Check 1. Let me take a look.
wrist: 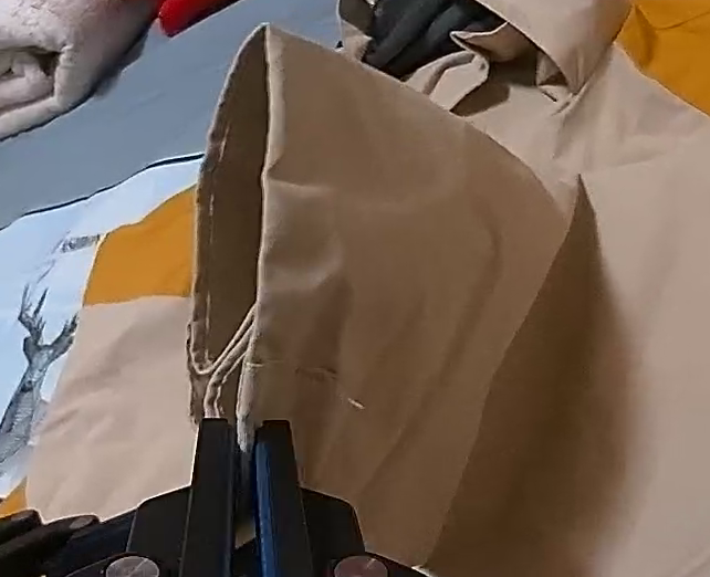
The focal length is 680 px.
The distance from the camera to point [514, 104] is 36 cm.
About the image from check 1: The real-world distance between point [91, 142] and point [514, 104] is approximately 53 cm.
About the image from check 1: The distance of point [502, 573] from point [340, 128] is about 17 cm.
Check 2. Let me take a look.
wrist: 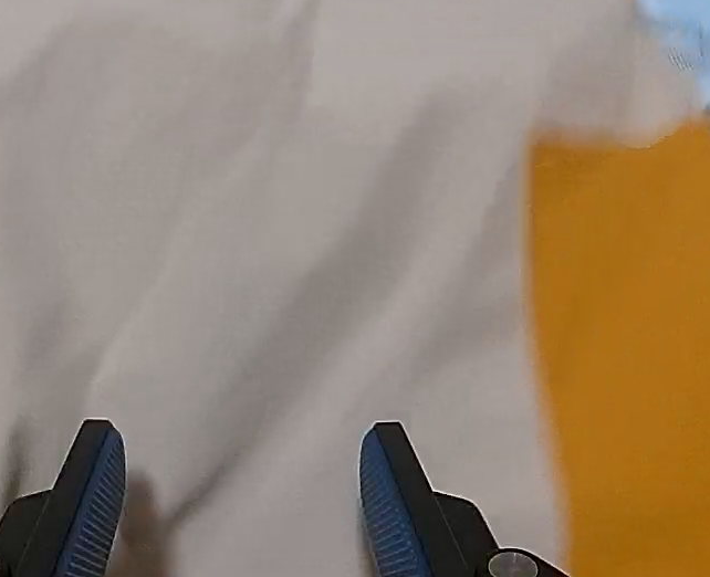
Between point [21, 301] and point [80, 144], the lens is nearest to point [21, 301].
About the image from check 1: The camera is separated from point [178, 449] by 34 cm.
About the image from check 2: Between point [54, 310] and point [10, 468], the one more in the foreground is point [10, 468].
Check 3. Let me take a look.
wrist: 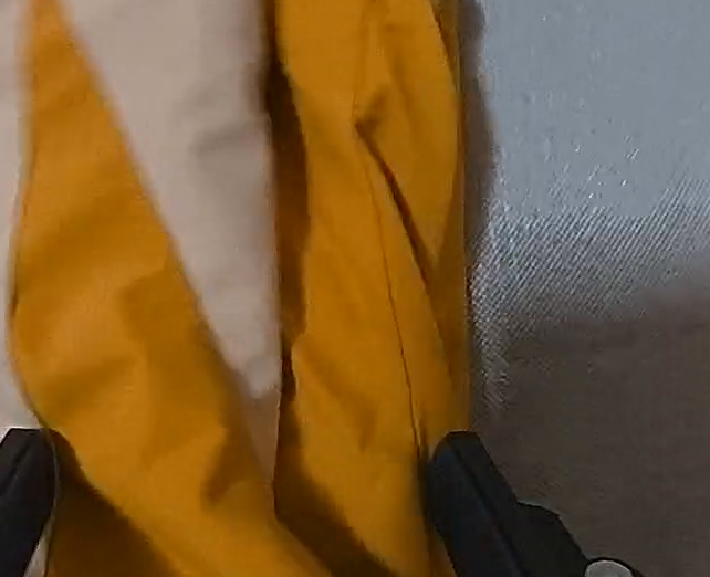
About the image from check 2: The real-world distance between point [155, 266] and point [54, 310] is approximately 3 cm.
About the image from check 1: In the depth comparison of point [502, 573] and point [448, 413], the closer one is point [448, 413].
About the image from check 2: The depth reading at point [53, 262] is 20 cm.
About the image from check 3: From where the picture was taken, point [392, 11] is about 11 cm away.
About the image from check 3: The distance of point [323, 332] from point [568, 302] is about 5 cm.
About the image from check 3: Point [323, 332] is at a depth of 12 cm.
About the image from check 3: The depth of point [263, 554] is 10 cm.
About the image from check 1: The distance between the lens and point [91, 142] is 72 cm.
